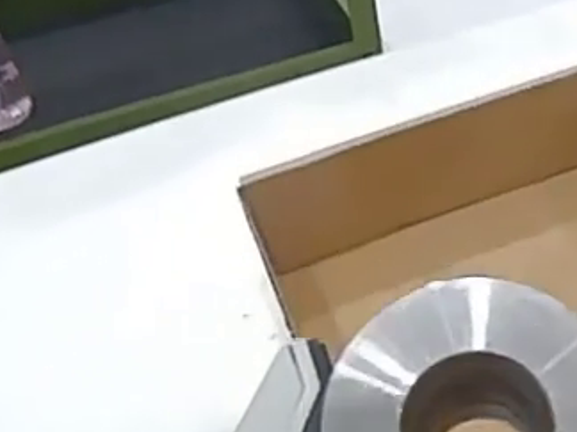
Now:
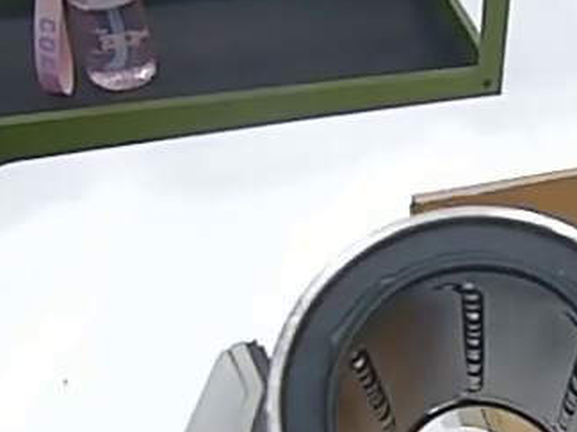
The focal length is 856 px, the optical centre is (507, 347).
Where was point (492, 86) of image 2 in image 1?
[369, 55]
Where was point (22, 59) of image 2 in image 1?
out of view
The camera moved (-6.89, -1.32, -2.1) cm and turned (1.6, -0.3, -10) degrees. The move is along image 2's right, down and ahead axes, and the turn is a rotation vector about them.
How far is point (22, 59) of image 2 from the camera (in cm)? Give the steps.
In image 1: out of view, so can't triangulate
Depth ≈ 97.5 cm
